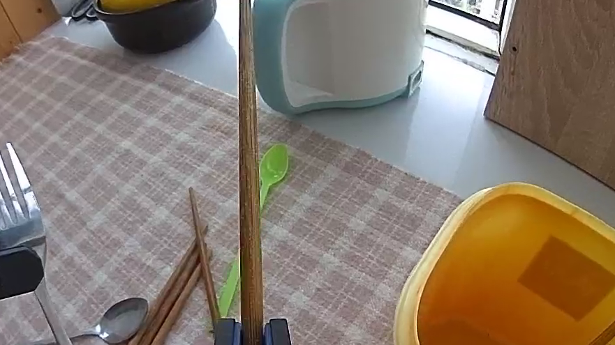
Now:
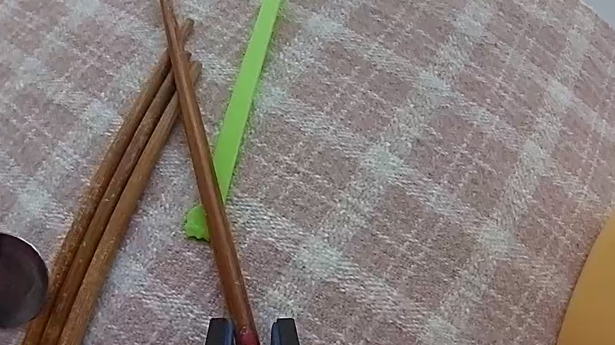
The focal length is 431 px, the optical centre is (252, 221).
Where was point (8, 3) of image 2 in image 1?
[114, 201]
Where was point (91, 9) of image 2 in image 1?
[164, 216]
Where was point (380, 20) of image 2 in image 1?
[307, 227]
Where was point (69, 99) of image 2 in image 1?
[154, 264]
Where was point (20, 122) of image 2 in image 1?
[128, 272]
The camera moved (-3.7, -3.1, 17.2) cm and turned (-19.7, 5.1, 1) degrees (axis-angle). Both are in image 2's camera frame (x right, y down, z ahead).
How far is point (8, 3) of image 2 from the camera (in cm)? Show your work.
Same point in image 1: (114, 201)
Lens distortion: too large to triangulate
Estimated depth ~ 17.4 cm
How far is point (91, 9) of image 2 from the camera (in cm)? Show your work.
Same point in image 1: (164, 216)
Lens distortion: too large to triangulate
Estimated depth ~ 16.6 cm
